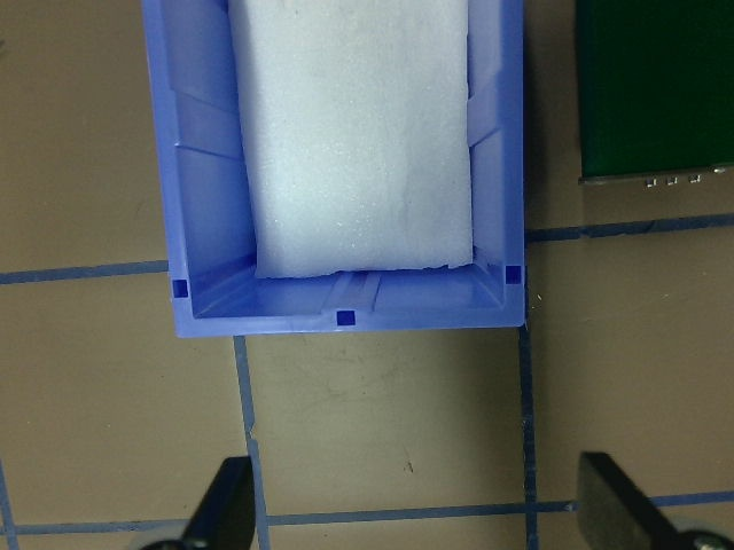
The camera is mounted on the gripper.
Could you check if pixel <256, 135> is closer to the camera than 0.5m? yes
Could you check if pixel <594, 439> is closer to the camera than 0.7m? yes
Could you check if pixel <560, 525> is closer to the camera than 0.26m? no
